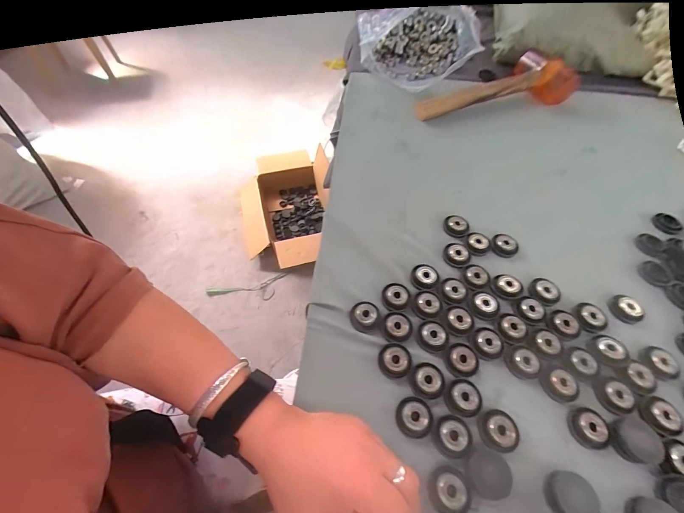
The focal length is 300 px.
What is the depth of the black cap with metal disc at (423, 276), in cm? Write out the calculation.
Edges: (410, 276), (439, 276)
Real size across the view ~ 3.2 cm
Size in the image = 439 - 410 = 29 px
Distance = focal length * real size / size in the image = 300 * 3.2 / 29 = 33.1 cm
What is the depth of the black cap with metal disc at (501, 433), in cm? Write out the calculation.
Edges: (498, 409), (498, 451)
Real size across the view ~ 3.6 cm
Size in the image = 451 - 409 = 42 px
Distance = focal length * real size / size in the image = 300 * 3.6 / 42 = 25.7 cm
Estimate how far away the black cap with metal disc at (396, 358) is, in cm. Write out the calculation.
Edges: (394, 343), (394, 378)
Real size across the view ~ 3.3 cm
Size in the image = 378 - 343 = 35 px
Distance = focal length * real size / size in the image = 300 * 3.3 / 35 = 28.3 cm
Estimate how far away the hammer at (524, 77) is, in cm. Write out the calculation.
Edges: (417, 103), (579, 83)
Real size across the view ~ 27.9 cm
Size in the image = sqrt((579 - 417)**2 + (103 - 83)**2) = 163 px
Distance = focal length * real size / size in the image = 300 * 27.9 / 163 = 51.3 cm
